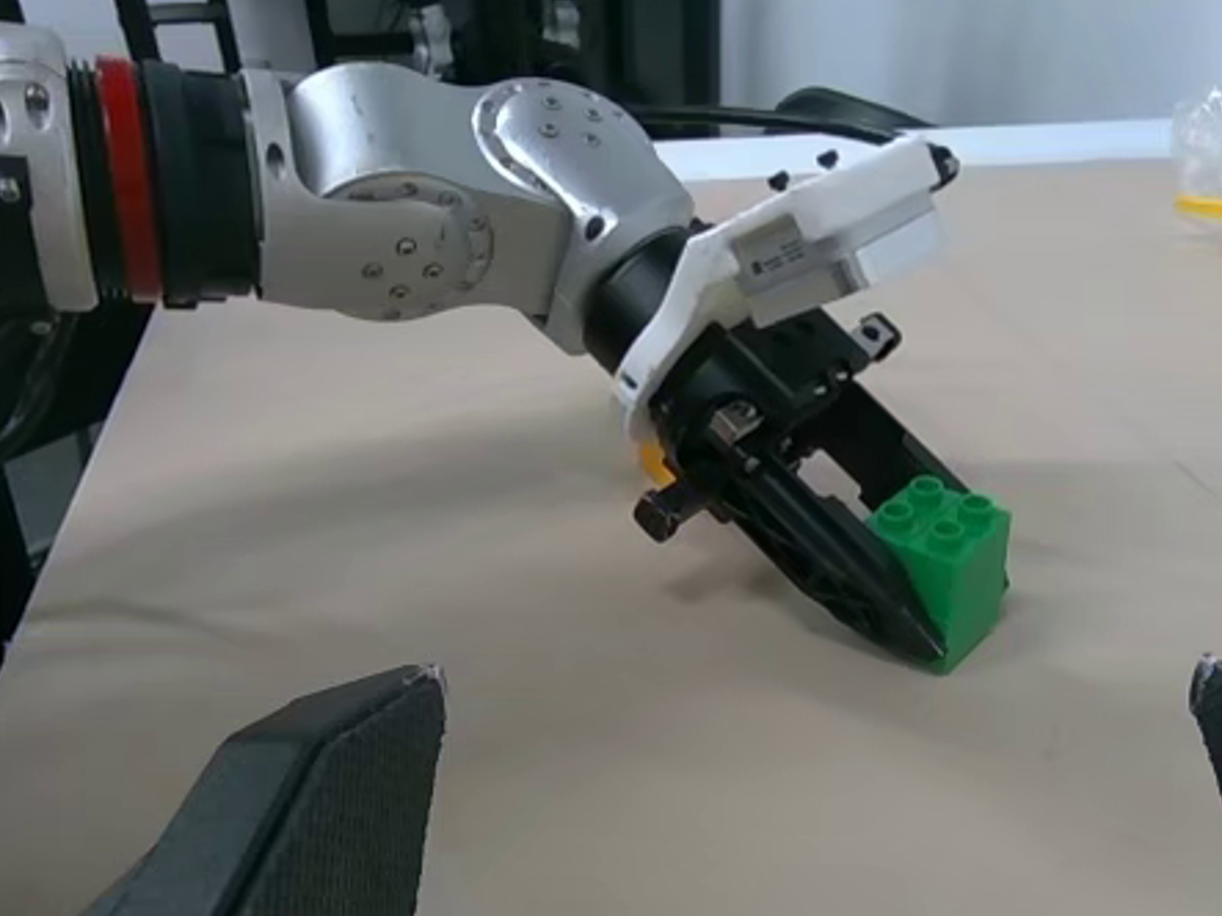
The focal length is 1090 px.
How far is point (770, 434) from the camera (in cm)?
29.3
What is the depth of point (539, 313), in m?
0.326
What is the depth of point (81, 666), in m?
0.299
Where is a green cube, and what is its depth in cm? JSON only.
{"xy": [947, 533], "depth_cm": 28.8}
